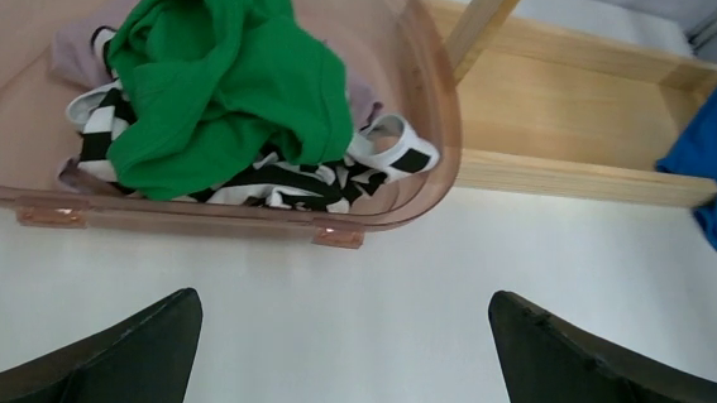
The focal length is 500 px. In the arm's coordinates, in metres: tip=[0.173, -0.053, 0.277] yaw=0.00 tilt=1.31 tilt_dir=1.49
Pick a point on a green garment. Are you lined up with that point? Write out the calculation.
Green garment: at (218, 67)
Going straight down, the gripper lands at: (242, 399)
Offset right in the picture ≈ -0.054 m
Offset up in the picture ≈ 0.187 m
Picture right, in the arm's axes = (cos(yaw), sin(yaw)) = (cos(0.00), sin(0.00)) = (1.000, 0.000)
Picture up, in the arm's axes = (-sin(yaw), cos(yaw)) = (0.000, 1.000)
Move = offset right × picture right + offset up × picture up = -0.054 × (1.000, 0.000) + 0.187 × (0.000, 1.000) = (-0.054, 0.187) m
New position = tip + move = (0.173, -0.053) + (-0.054, 0.187) = (0.119, 0.134) m
Distance to move = √((-0.054)² + 0.187²) = 0.195 m
Lined up (within 0.02 m)? 0.195 ≥ 0.02, so no
